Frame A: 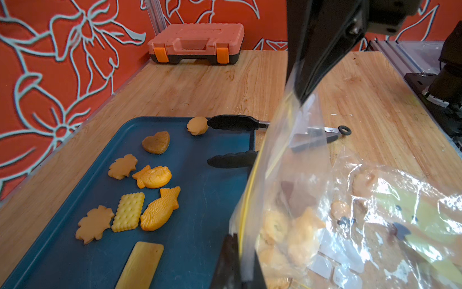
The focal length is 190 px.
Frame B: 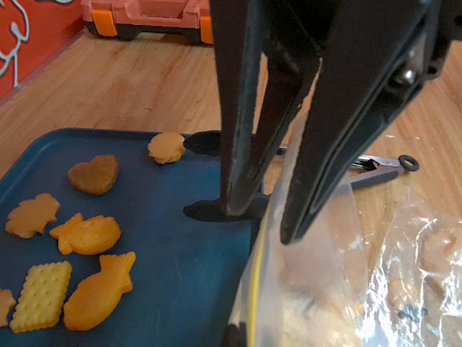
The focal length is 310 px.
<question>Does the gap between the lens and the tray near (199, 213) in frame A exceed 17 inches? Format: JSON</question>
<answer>{"answer": false}</answer>
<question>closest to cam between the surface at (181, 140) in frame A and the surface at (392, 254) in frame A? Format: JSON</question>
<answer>{"answer": "surface at (392, 254) in frame A"}</answer>
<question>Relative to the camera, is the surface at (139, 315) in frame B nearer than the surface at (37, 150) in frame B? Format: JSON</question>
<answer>{"answer": true}</answer>
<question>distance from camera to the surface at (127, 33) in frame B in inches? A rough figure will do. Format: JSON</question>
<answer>{"answer_in": 22}</answer>
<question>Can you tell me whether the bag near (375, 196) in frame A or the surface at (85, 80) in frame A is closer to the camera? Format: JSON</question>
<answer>{"answer": "bag near (375, 196) in frame A"}</answer>
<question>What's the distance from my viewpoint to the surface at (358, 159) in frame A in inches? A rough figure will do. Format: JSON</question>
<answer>{"answer_in": 12}</answer>
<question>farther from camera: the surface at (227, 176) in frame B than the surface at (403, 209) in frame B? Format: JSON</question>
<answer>{"answer": false}</answer>
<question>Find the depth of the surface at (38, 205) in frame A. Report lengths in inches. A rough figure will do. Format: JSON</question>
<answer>{"answer_in": 12}</answer>
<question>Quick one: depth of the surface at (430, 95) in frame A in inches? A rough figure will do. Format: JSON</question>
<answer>{"answer_in": 14}</answer>
